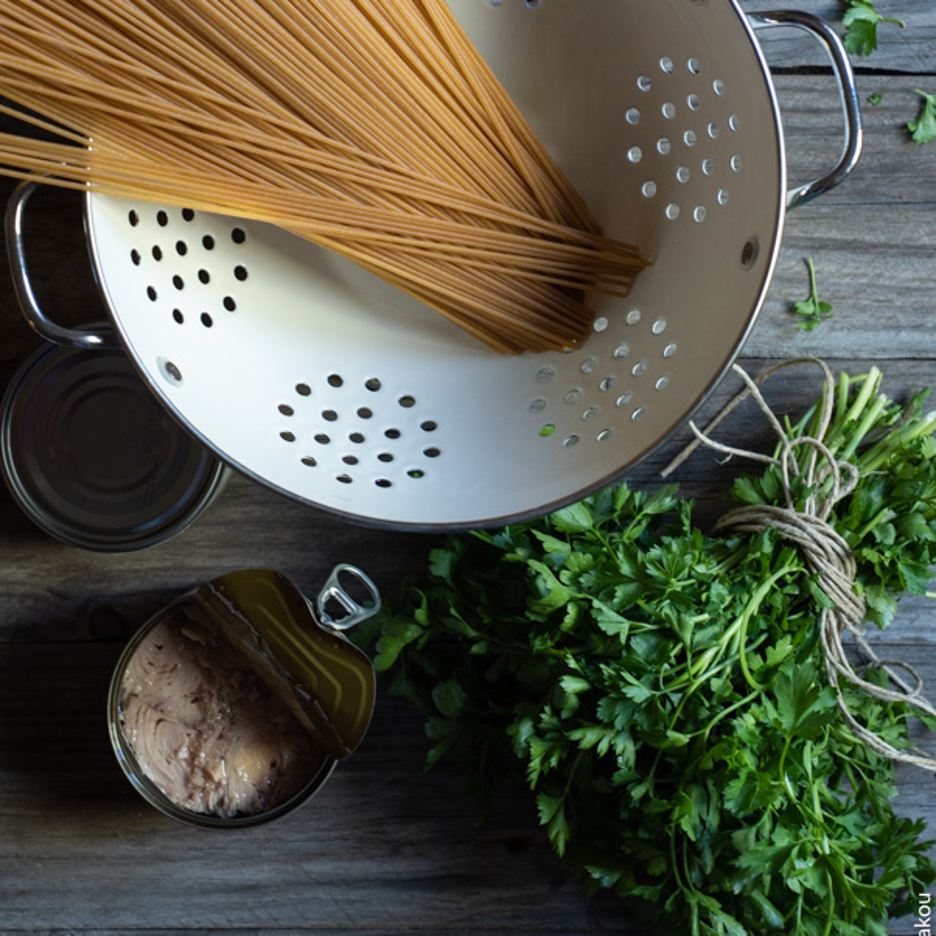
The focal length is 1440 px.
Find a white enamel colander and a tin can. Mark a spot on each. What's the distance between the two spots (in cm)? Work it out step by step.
White enamel colander: pixel (621, 146), depth: about 46.7 cm
Tin can: pixel (268, 656), depth: about 46.6 cm
Gap in the image plane: about 20.2 cm
Depth gap = 46.7 - 46.6 = 0.1 cm
Distance = sqrt(gap in the image plane^2 + depth gap^2) = sqrt(20.2^2 + 0.1^2) = 20.2 cm
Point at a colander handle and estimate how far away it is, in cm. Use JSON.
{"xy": [843, 97], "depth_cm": 42.8}
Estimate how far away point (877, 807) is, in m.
0.451
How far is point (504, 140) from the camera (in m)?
0.446
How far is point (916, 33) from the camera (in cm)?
49.2
